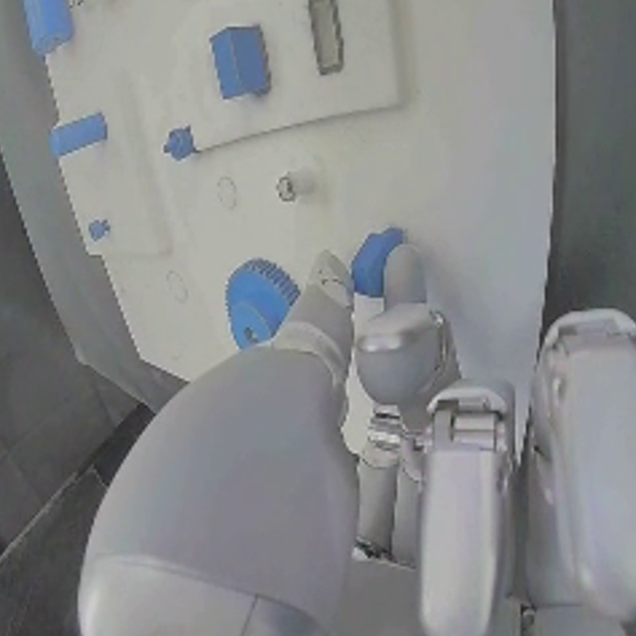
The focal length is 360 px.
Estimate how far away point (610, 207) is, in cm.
10.4
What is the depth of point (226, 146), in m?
0.180
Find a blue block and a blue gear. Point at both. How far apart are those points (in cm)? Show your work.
Blue block: pixel (240, 49), depth ≈ 12.3 cm
Blue gear: pixel (261, 296), depth ≈ 19.6 cm
Difference in the image plane ≈ 7.2 cm
Depth difference = 19.6 - 12.3 = 7.3 cm
Total distance = sqrt(difference in the image plane^2 + depth difference^2) = sqrt(7.2^2 + 7.3^2) = 10.3 cm
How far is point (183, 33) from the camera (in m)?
0.154
